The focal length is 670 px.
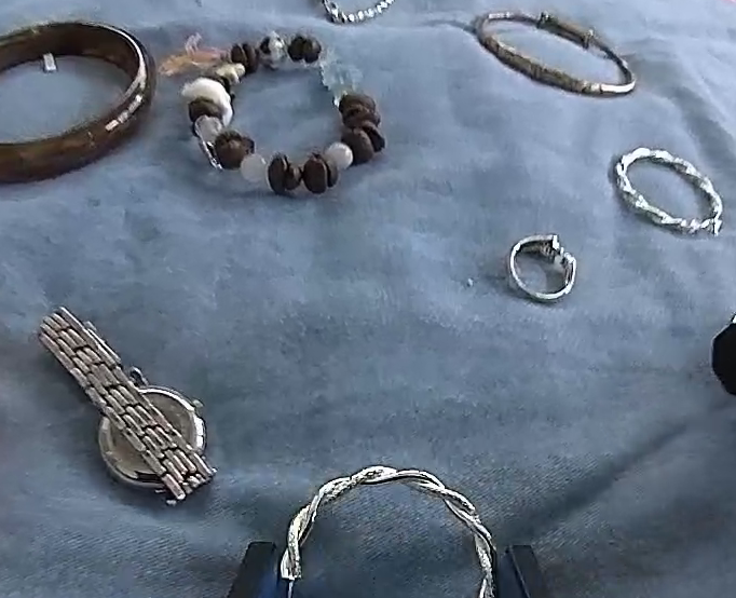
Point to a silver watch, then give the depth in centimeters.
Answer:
[134, 412], 12.9 centimeters

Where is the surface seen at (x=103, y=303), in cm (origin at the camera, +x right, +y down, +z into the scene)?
(-6.2, 0.0, 14.7)

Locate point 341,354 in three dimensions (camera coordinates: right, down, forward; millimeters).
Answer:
(-6, 12, 147)

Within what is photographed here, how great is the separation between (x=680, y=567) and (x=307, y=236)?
0.389 ft

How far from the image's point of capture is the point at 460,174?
7.50 inches

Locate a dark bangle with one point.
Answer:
[42, 99]

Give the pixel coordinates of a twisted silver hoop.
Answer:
[393, 510]

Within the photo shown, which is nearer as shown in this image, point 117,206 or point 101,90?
point 117,206

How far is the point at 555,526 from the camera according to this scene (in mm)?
127

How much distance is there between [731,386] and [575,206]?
0.072 metres

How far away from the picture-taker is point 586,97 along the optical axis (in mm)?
235

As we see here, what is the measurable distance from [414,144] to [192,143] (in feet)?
0.215

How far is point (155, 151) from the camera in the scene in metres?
0.181

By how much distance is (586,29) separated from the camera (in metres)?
0.285

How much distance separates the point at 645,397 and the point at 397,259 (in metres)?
0.070

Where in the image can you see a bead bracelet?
(285,116)

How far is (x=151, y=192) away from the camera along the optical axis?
0.561ft

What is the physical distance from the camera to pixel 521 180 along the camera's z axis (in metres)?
0.193

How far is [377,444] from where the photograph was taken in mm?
135

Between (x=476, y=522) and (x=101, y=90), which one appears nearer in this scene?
(x=476, y=522)

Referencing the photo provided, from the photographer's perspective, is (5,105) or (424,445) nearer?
(424,445)

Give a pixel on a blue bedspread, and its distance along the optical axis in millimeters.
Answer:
(269, 326), 150 millimeters
